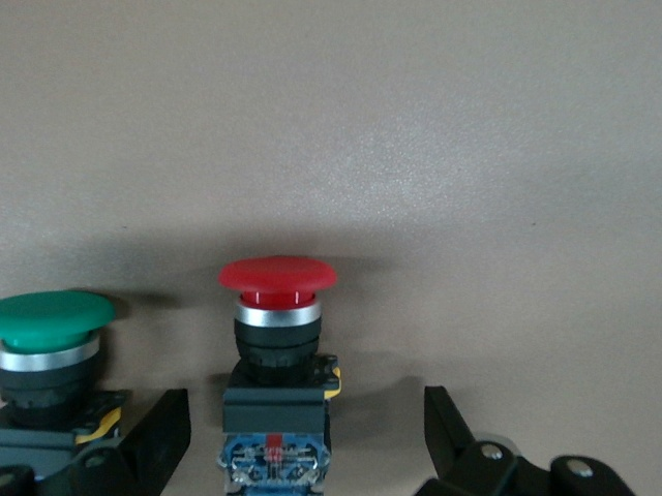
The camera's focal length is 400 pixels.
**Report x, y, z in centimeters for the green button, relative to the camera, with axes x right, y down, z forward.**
(-9.4, 2.4, 13.2)

